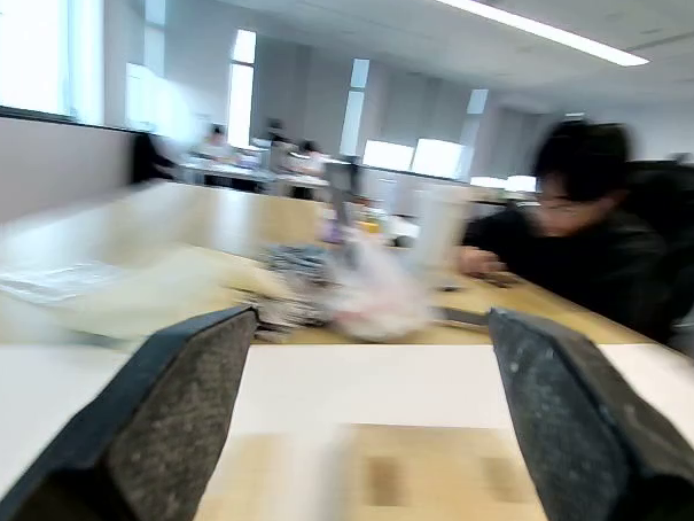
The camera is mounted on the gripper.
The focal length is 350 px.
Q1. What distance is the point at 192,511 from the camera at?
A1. Its depth is about 2.5 inches.

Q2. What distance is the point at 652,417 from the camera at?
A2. Its depth is about 2.0 inches.

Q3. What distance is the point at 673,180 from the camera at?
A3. Its depth is about 33.9 inches.

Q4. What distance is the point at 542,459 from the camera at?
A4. Its depth is about 2.6 inches.

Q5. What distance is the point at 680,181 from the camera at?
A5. Its depth is about 33.7 inches.

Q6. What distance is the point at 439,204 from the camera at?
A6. Its depth is about 25.4 inches.

